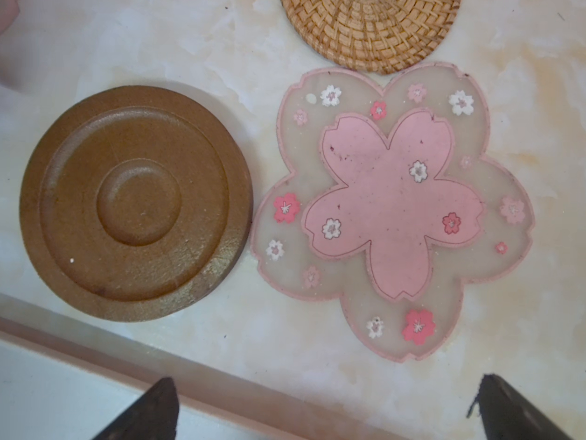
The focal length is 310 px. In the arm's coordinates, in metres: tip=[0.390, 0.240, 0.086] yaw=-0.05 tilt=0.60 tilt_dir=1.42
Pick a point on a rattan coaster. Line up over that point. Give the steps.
Rattan coaster: at (372, 3)
Spot straight below the gripper: (317, 342)
Error right in the picture ≈ 0.028 m
Error up in the picture ≈ 0.177 m
Picture right, in the arm's axes = (cos(yaw), sin(yaw)) = (cos(-0.05), sin(-0.05)) = (0.999, -0.050)
Picture up, in the arm's axes = (-sin(yaw), cos(yaw)) = (0.050, 0.999)
Move = error right × picture right + error up × picture up = 0.028 × (0.999, -0.050) + 0.177 × (0.050, 0.999) = (0.037, 0.175) m
Goal = tip + move = (0.390, 0.240) + (0.037, 0.175) = (0.427, 0.415) m
Length of the move = √(0.037² + 0.175²) = 0.179 m
Lined up to begin with (within 0.02 m)? 0.179 ≥ 0.02, so no
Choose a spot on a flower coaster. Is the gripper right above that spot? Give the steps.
Flower coaster: at (394, 217)
Spot straight below the gripper: (317, 342)
Error right in the picture ≈ 0.041 m
Error up in the picture ≈ 0.062 m
Picture right, in the arm's axes = (cos(yaw), sin(yaw)) = (cos(-0.05), sin(-0.05)) = (0.999, -0.050)
Picture up, in the arm's axes = (-sin(yaw), cos(yaw)) = (0.050, 0.999)
Move = error right × picture right + error up × picture up = 0.041 × (0.999, -0.050) + 0.062 × (0.050, 0.999) = (0.044, 0.060) m
Goal = tip + move = (0.390, 0.240) + (0.044, 0.060) = (0.434, 0.300) m
Length of the move = √(0.044² + 0.060²) = 0.074 m
Lined up (within 0.02 m)? 0.074 ≥ 0.02, so no
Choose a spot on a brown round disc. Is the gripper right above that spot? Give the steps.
Brown round disc: at (135, 201)
Spot straight below the gripper: (317, 342)
Error right in the picture ≈ -0.094 m
Error up in the picture ≈ 0.066 m
Picture right, in the arm's axes = (cos(yaw), sin(yaw)) = (cos(-0.05), sin(-0.05)) = (0.999, -0.050)
Picture up, in the arm's axes = (-sin(yaw), cos(yaw)) = (0.050, 0.999)
Move = error right × picture right + error up × picture up = -0.094 × (0.999, -0.050) + 0.066 × (0.050, 0.999) = (-0.091, 0.071) m
Goal = tip + move = (0.390, 0.240) + (-0.091, 0.071) = (0.299, 0.311) m
Length of the move = √((-0.091)² + 0.071²) = 0.115 m
Lined up (within 0.02 m)? 0.115 ≥ 0.02, so no
